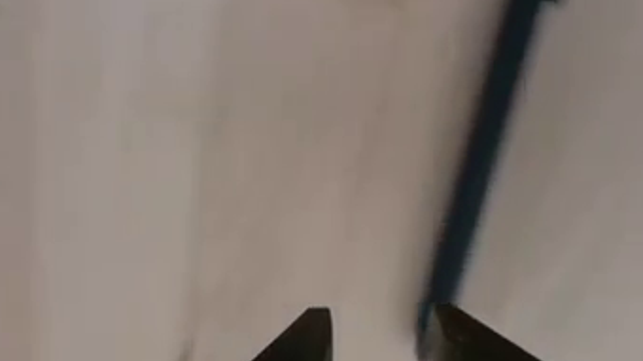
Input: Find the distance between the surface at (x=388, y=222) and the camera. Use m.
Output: I'd estimate 0.175 metres.
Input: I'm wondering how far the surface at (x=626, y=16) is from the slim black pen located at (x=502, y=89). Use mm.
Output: I get 34 millimetres.
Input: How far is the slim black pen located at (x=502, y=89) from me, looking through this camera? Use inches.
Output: That's 6.4 inches.
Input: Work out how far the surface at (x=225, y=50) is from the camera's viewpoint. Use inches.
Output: It's about 6.5 inches away.
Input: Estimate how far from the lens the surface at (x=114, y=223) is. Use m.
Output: About 0.181 metres.
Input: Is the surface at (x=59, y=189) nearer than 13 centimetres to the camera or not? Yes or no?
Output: No
